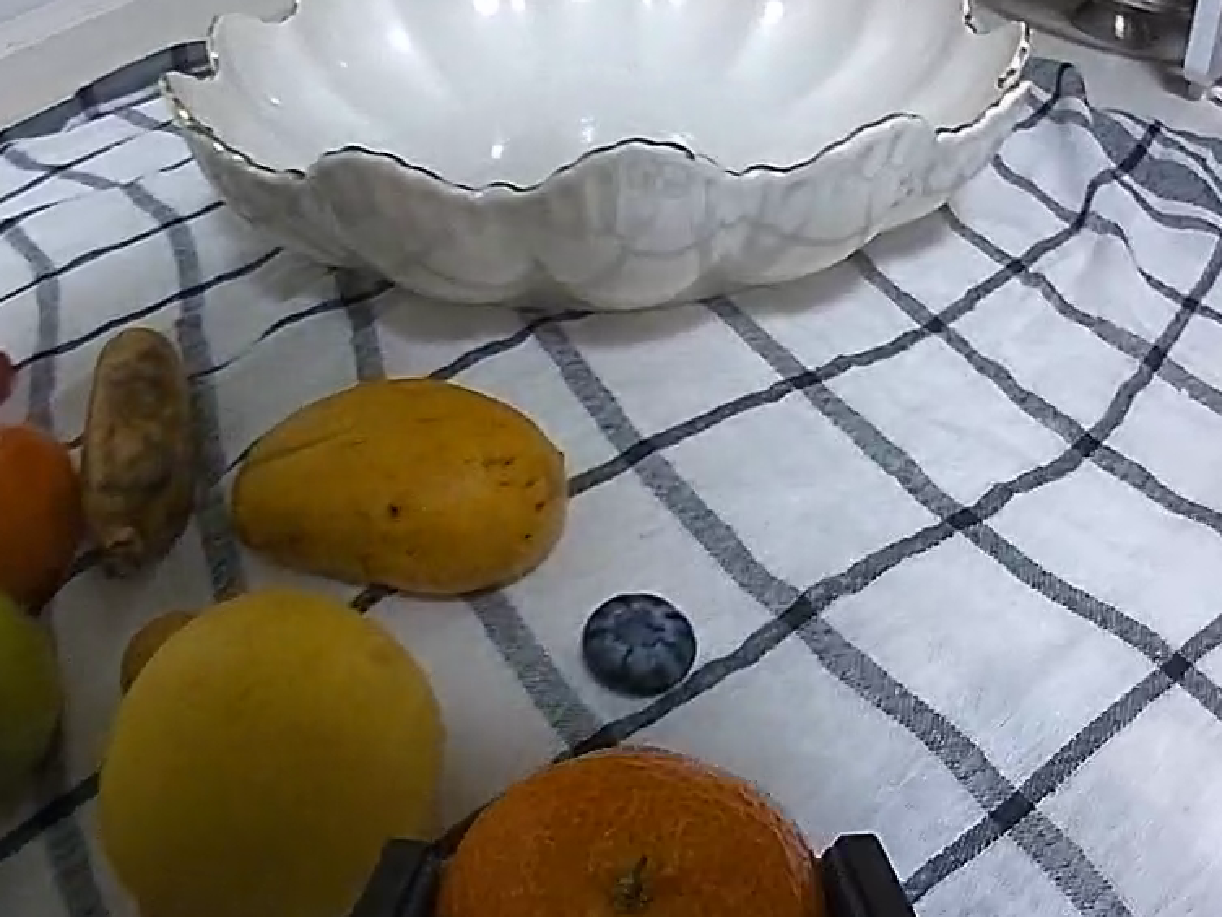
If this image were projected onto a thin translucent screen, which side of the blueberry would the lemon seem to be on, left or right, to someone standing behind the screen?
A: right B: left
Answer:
A: right
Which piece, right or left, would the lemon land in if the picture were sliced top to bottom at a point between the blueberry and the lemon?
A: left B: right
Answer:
A: left
